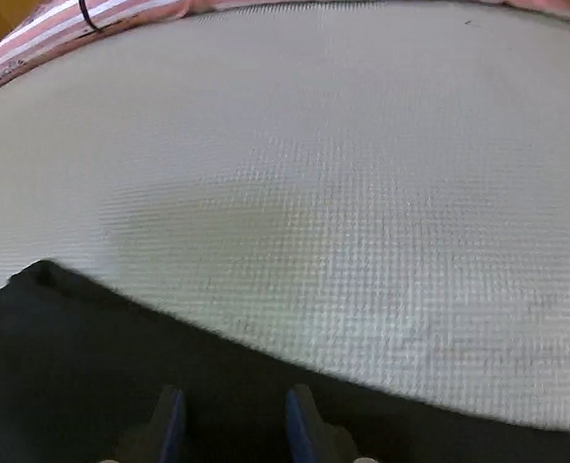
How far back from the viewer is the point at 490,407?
11.2 centimetres

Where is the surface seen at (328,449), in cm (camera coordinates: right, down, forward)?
(1.2, 5.0, 7.9)

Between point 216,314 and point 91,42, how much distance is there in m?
0.36

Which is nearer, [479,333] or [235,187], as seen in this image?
[479,333]

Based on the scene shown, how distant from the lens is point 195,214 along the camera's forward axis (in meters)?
0.18

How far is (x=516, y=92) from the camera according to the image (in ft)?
0.64

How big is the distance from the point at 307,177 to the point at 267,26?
0.17 meters

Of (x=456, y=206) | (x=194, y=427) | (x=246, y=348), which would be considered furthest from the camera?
(x=456, y=206)

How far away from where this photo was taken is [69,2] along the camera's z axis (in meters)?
0.30

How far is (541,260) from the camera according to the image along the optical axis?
138 mm

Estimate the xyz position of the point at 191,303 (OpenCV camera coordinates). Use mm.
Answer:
(-40, 30, 156)

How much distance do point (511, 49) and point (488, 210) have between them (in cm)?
16.1

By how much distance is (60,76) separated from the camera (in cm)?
32.9

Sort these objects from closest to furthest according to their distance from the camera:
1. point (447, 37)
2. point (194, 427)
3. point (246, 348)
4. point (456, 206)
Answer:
1. point (194, 427)
2. point (246, 348)
3. point (456, 206)
4. point (447, 37)

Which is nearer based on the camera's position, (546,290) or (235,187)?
(546,290)

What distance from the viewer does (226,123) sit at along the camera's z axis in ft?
0.71

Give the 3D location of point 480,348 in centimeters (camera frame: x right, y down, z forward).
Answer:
(7.4, 4.0, 12.4)

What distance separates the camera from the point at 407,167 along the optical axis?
0.17 m

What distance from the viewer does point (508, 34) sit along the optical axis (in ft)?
0.76

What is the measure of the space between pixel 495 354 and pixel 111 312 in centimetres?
15.8

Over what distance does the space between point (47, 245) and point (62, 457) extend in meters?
0.13

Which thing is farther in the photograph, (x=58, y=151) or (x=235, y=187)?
(x=58, y=151)

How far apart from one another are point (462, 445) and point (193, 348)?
0.341 ft
